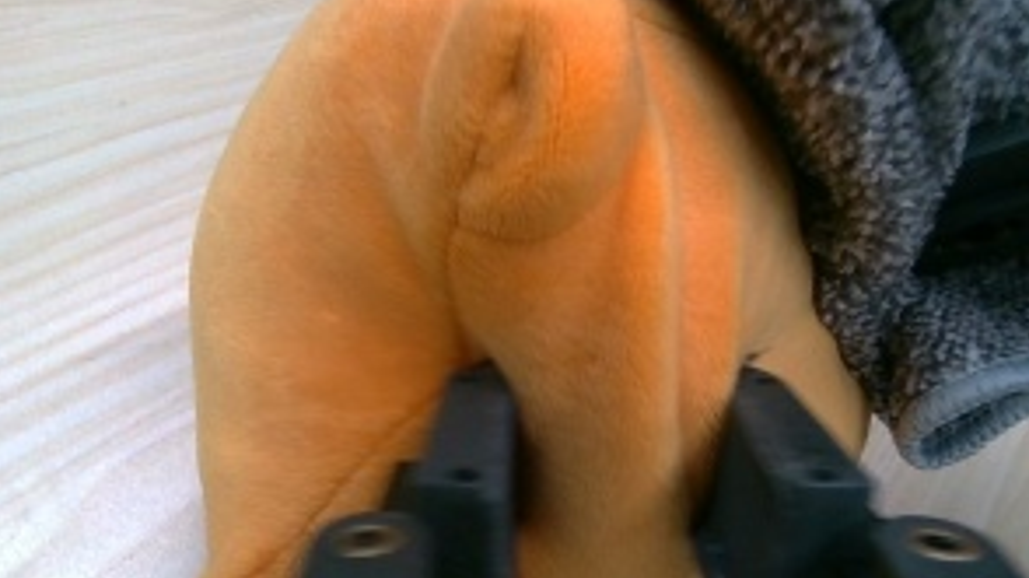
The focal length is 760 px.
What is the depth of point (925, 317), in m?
0.13
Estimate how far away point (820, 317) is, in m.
0.13
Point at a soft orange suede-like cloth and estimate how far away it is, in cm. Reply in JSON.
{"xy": [502, 190], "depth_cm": 7.8}
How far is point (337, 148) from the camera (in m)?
0.09
